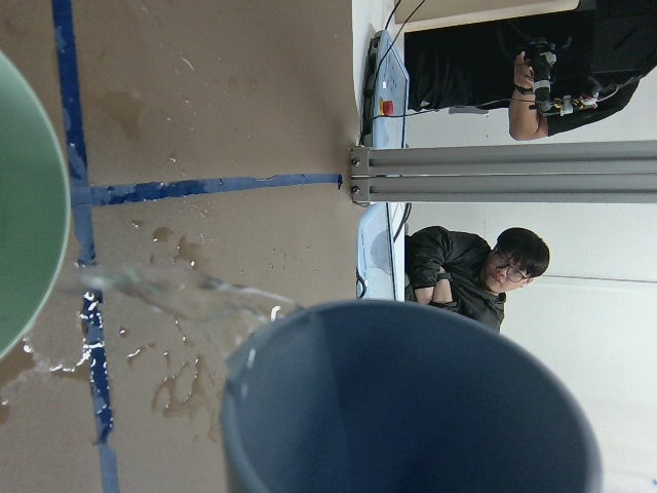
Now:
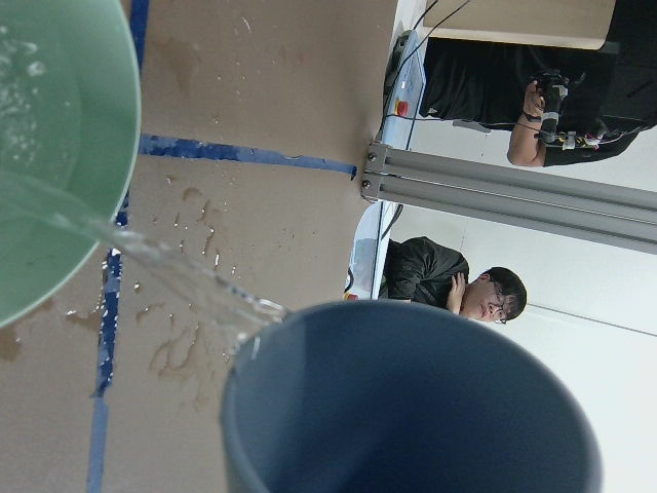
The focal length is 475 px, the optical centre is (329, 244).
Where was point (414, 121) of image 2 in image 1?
[404, 118]
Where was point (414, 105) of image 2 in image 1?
[400, 102]
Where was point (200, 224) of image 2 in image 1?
[178, 260]
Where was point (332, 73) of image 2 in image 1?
[293, 90]
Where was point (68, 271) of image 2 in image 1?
[20, 330]
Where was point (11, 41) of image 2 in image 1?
out of view
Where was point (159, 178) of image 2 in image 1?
[124, 224]
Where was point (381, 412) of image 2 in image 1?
[339, 414]
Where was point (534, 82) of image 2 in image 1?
[521, 54]
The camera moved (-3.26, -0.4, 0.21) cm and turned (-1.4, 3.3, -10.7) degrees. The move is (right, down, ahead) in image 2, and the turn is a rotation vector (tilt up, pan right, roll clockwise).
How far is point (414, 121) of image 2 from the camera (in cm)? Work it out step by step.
Same point in image 1: (404, 118)
Lens distortion: small
Without the rotation = (404, 118) rotated by (1.4, -3.3, 10.7) degrees = (400, 120)
Parallax in x = 400 − 414 = -14 px
Pixels from centre = 400 − 329 = 71 px
Depth = (focal length × move right − pixels from centre × move ahead) ÷ parallax = (475 × (-3.26) − 71 × 0.21) ÷ (-14) = (-1548.5 − 14.91) ÷ (-14) = -1563.41 ÷ (-14) = 111.7 cm
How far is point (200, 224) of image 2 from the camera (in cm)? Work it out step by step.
Same point in image 1: (178, 260)
Lens distortion: small
Without the rotation = (178, 260) rotated by (1.4, -3.3, 10.7) degrees = (148, 217)
Parallax in x = 148 − 200 = -52 px
Pixels from centre = 148 − 329 = -181 px
Depth = (focal length × move right − pixels from centre × move ahead) ÷ parallax = (475 × (-3.26) − (-181) × 0.21) ÷ (-52) = (-1548.5 − (-38.01)) ÷ (-52) = -1510.49 ÷ (-52) = 29.0 cm
